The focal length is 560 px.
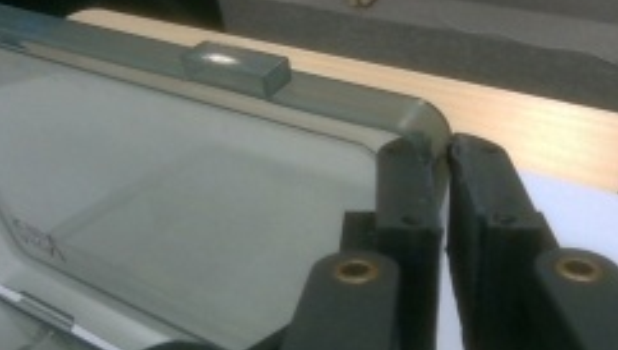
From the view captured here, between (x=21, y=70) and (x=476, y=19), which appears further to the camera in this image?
(x=476, y=19)

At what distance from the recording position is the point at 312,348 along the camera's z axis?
58 millimetres

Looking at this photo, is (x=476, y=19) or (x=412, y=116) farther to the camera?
(x=476, y=19)

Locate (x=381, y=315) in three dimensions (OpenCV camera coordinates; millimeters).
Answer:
(8, 15, 61)

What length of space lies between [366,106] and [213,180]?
69 millimetres

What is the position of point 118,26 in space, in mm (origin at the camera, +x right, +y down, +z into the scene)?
(-175, -139, 539)

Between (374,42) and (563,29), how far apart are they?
0.549 metres

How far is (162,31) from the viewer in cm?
52.1

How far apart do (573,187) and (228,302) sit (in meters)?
0.198

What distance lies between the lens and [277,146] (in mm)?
141

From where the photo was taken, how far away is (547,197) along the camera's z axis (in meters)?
0.286

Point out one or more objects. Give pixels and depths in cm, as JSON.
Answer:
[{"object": "lid", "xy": [164, 169], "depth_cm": 17.9}]

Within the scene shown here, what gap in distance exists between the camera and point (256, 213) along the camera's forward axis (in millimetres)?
167

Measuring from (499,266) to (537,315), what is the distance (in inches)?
0.42

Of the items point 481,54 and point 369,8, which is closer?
point 481,54

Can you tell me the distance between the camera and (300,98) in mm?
124

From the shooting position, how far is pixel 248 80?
12.7 centimetres

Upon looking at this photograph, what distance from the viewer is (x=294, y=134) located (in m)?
0.133
